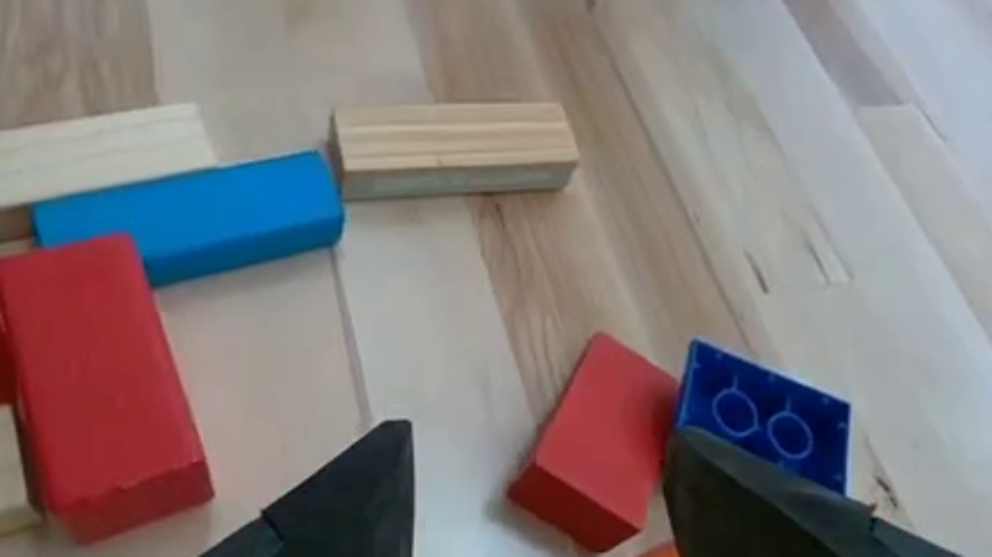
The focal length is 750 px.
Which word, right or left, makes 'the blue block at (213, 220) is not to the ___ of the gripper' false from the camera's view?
left

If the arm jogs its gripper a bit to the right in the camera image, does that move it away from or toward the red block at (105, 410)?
away from

